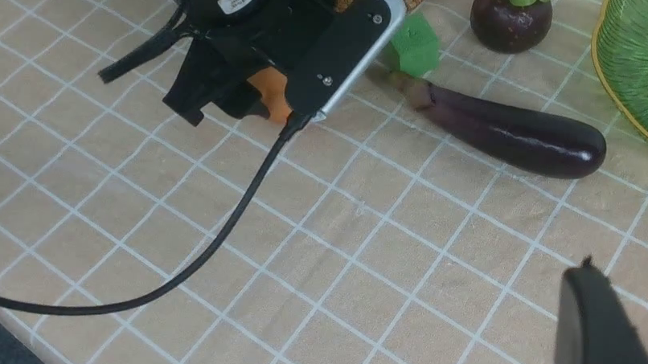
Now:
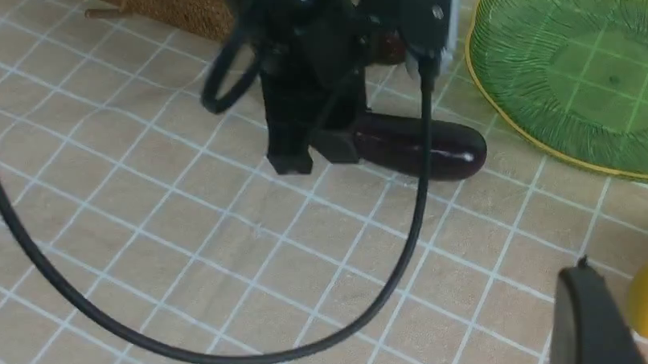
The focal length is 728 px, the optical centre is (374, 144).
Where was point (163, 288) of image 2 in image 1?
[266, 254]
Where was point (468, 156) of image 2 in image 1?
[585, 154]
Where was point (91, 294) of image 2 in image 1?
[196, 252]
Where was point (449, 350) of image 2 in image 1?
[548, 352]
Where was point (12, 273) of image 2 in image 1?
[124, 224]
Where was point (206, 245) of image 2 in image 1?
[309, 217]
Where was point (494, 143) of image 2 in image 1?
[614, 144]
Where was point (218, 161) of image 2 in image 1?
[327, 133]
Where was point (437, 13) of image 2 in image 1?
moved
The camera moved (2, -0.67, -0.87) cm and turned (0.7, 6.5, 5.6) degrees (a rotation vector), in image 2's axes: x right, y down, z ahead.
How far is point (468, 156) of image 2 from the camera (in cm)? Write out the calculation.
In image 1: (585, 154)
Lens distortion: small
Corrected for the turn = (585, 154) rotated by (-0.7, -6.5, -5.6) degrees = (498, 146)
Shift in x = 498 − 468 = 30 px
Pixels from centre = 498 − 374 = 124 px
Depth = (focal length × move right − pixels from centre × move ahead) ÷ shift = (728 × 2 − 124 × (-0.87)) ÷ 30 = (1456 − (-107.88)) ÷ 30 = 1563.88 ÷ 30 = 52.1 cm
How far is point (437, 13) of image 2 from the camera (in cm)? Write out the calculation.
In image 1: it moved, so can't triangulate
Depth by eye ≈ 40.2 cm
